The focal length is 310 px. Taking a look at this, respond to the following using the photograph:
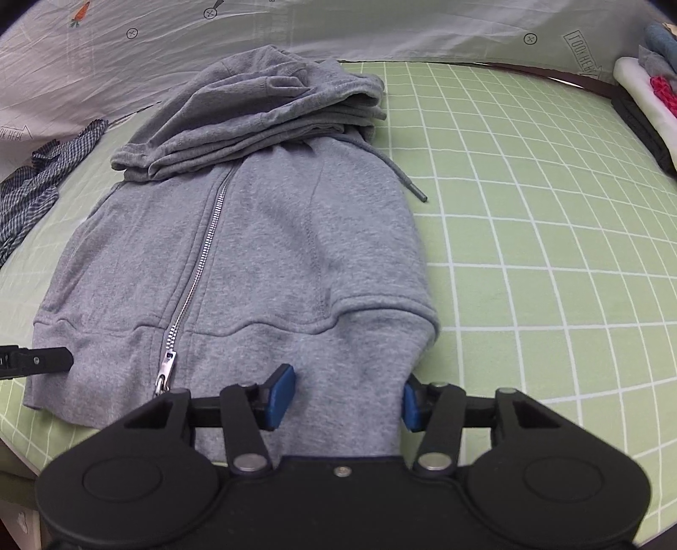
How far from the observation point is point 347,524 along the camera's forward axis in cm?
4.1

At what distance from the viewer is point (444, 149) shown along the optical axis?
27.7 cm

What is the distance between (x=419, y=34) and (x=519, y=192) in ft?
1.33

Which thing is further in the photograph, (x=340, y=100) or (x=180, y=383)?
(x=340, y=100)

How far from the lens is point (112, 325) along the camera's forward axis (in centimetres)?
19.2

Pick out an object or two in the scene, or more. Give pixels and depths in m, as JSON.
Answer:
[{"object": "white printed sheet", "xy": [381, 25], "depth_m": 0.404}]

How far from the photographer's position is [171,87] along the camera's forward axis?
0.49m

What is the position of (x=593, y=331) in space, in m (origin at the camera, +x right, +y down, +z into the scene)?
(0.167, 0.025, 0.164)

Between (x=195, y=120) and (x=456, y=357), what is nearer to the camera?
(x=456, y=357)

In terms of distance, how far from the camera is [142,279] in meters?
0.21

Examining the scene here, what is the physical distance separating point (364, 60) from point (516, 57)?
11.00 inches

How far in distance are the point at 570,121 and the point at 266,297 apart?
1.524ft

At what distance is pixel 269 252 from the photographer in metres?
0.21

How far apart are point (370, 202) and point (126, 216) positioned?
24.8cm

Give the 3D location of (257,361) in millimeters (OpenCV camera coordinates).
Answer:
(-48, 36, 165)

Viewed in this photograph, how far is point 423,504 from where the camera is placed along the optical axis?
0.147ft

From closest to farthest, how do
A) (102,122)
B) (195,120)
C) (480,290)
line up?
(480,290) → (195,120) → (102,122)

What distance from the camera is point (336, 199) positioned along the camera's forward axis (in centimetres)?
20.7
